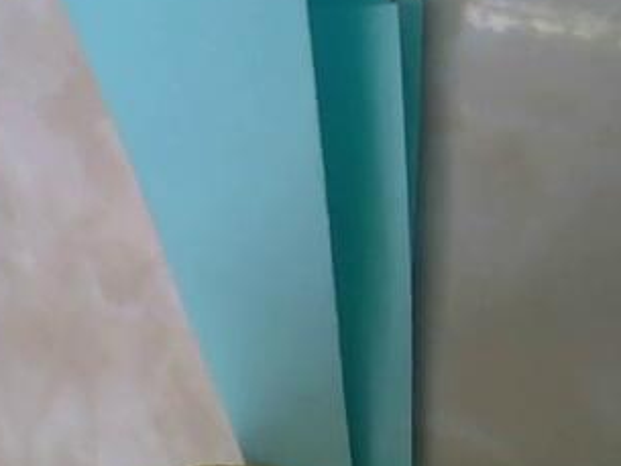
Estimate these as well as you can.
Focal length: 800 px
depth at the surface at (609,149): 2.5 inches
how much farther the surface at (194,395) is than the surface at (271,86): 1.0 inches
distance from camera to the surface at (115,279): 4.2 inches
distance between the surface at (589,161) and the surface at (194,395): 2.2 inches
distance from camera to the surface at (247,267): 3.1 inches
